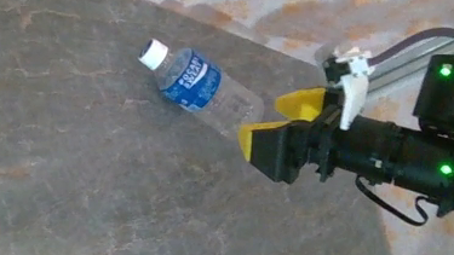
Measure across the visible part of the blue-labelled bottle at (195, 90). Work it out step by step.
Actual span ≈ 6.1 cm
Edges: (183, 108), (215, 65)
Apparent span = sqrt((215 - 183)^2 + (108 - 65)^2) = 54 px
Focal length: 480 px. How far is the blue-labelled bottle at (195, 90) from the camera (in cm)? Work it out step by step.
Distance from the camera = focal length * actual span / apparent span = 480 * 6.1 / 54 = 54.2 cm
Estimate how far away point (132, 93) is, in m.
0.547
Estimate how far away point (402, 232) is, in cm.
77.7
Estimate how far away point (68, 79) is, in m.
0.501
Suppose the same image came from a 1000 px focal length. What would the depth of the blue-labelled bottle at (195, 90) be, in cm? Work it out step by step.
Distance from the camera = focal length * actual span / apparent span = 1000 * 6.1 / 54 = 113.0 cm
